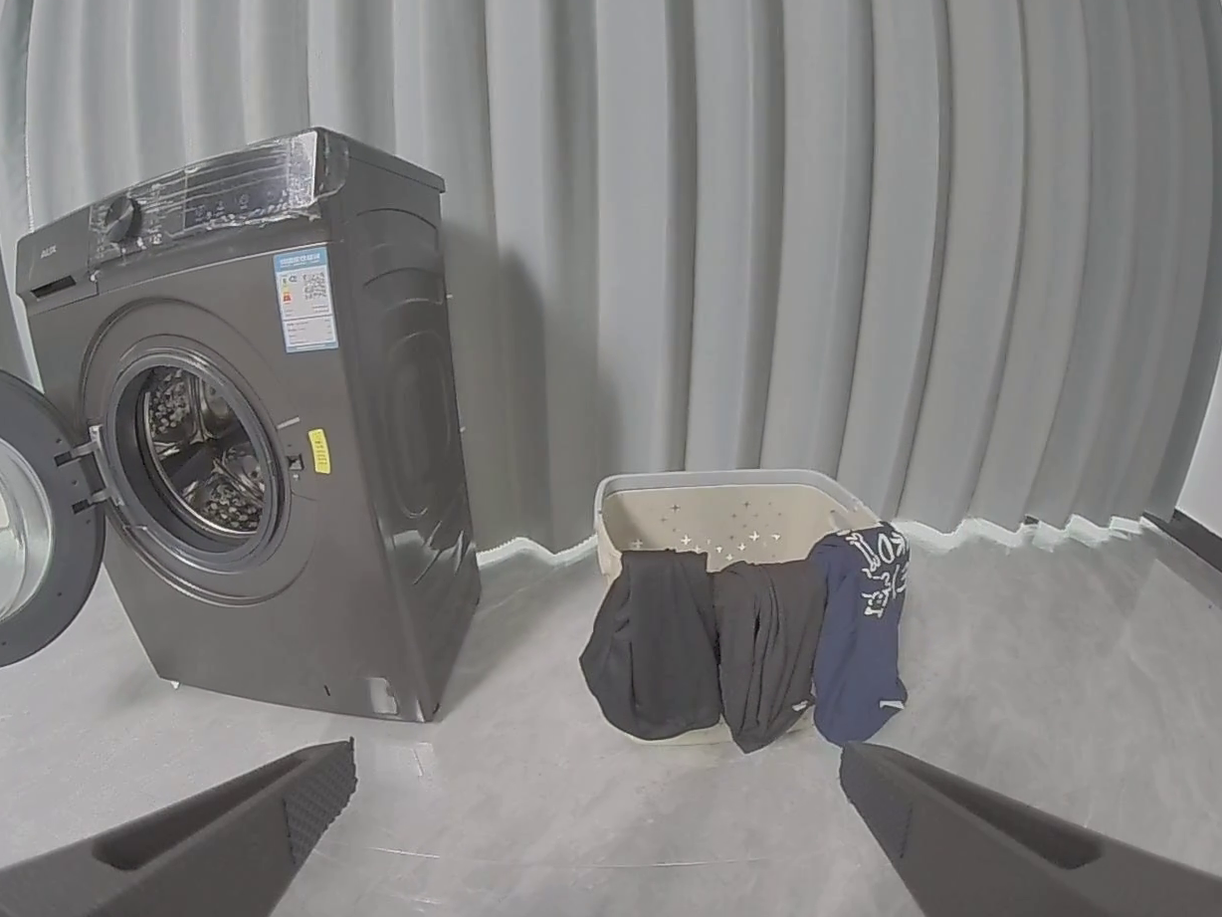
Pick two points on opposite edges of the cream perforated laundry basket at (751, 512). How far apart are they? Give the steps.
Physical span ≈ 40.6 cm
Opposite edges: (595, 532), (856, 499)
Span in the image = √((856 - 595)² + (532 - 499)²) = 263 px
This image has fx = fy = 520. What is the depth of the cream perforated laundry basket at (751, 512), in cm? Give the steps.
Distance from the camera = focal length · physical span / span in the image = 520 · 40.6 / 263 = 80.3 cm
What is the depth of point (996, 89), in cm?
77.3
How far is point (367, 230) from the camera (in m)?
0.555
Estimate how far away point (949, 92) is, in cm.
81.7
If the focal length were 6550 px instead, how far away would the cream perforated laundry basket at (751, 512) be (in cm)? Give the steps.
Distance from the camera = focal length · physical span / span in the image = 6550 · 40.6 / 263 = 1011.1 cm
